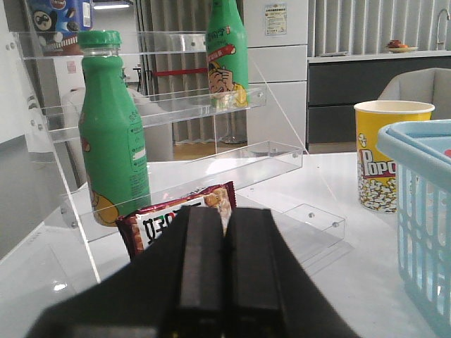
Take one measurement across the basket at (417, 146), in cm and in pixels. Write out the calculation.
Actual span ≈ 20.1 cm
Edge pixels: (414, 122), (414, 302)
Span in the image = 302 - 122 = 180 px
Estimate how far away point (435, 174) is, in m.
0.272
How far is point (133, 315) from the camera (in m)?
0.062
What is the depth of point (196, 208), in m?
0.110
